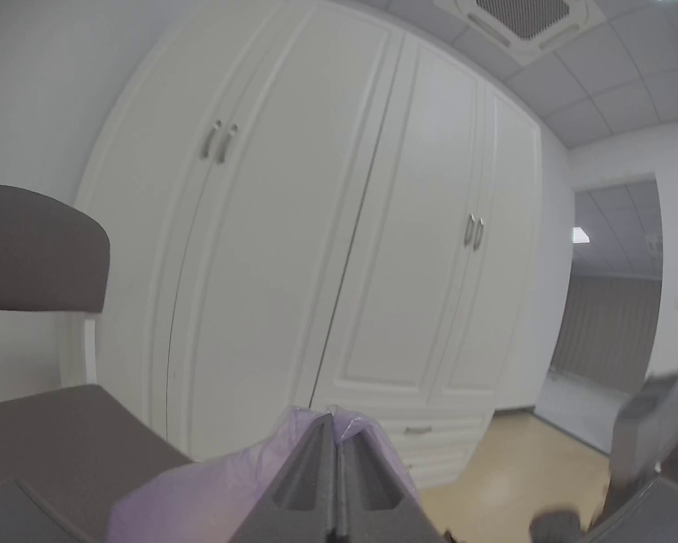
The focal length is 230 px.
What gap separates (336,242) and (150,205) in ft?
1.608

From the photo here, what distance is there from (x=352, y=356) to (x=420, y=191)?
51.9cm

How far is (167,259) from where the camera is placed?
1.616ft

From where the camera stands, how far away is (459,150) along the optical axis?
71.0 centimetres

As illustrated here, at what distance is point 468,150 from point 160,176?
94.9 cm

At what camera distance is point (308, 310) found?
58.2 centimetres

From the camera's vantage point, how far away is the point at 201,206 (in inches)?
20.29

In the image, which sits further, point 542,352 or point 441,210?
point 542,352

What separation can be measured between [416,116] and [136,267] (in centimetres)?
91.7

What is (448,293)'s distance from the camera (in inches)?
27.37

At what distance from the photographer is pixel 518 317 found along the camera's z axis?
79.7 cm

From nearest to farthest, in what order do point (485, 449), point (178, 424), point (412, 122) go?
point (178, 424)
point (412, 122)
point (485, 449)

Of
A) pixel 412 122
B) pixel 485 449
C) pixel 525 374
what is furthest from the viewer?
pixel 525 374

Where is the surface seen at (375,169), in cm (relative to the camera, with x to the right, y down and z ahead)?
(10.1, -28.7, 63.0)

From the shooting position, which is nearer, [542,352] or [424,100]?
[424,100]

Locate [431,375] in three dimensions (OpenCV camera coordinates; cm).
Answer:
(30.6, 33.4, 68.6)

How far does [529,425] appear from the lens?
141.3 centimetres

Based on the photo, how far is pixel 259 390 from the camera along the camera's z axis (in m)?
0.548

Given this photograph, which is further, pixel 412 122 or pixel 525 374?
pixel 525 374

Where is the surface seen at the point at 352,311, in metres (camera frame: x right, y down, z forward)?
(0.036, 0.105, 0.613)

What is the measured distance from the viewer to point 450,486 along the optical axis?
73.4cm

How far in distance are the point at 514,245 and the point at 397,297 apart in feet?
1.833

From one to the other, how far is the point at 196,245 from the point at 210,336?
228mm
